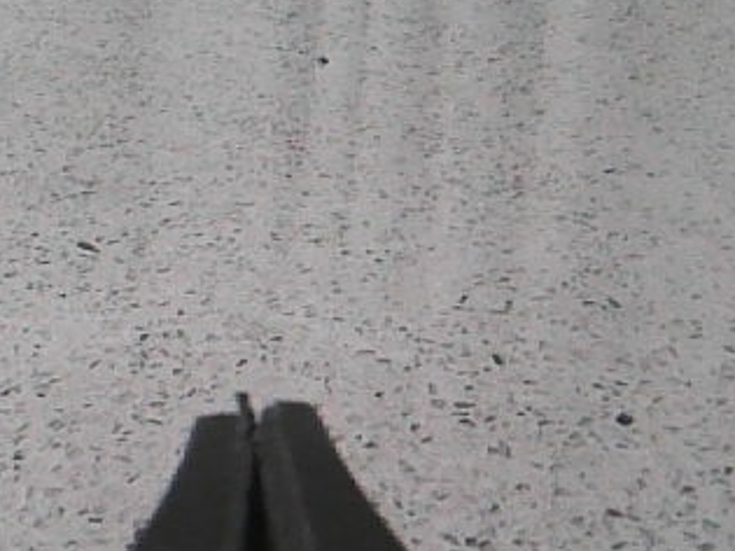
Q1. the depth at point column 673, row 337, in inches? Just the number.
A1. 9.7

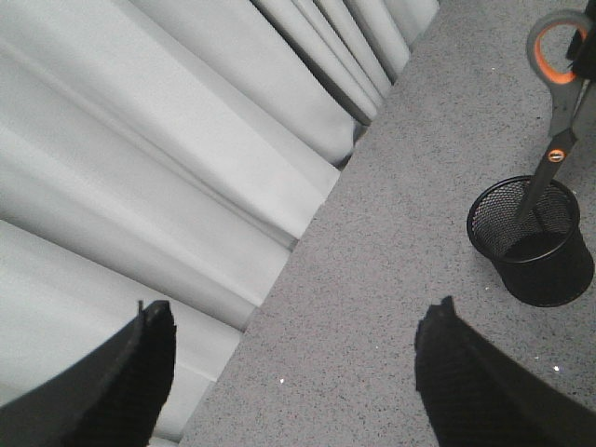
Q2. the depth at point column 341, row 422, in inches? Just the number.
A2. 19.0

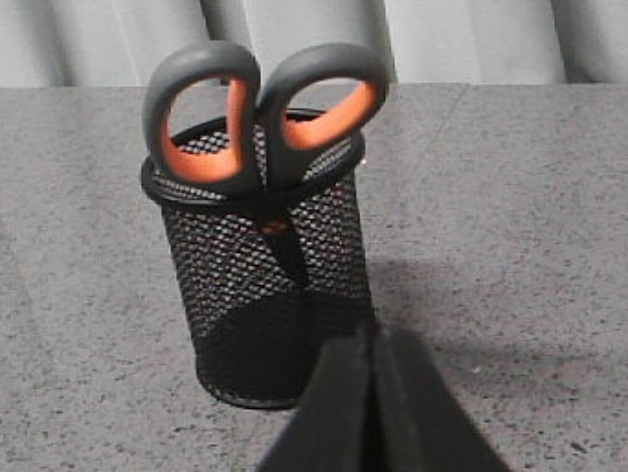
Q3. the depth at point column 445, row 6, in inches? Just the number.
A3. 25.2

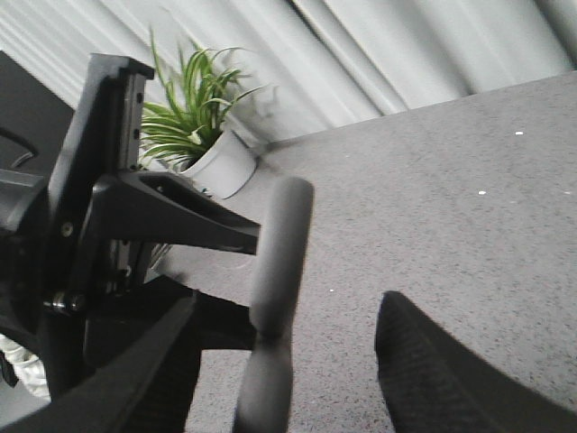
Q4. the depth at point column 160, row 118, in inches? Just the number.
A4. 41.8

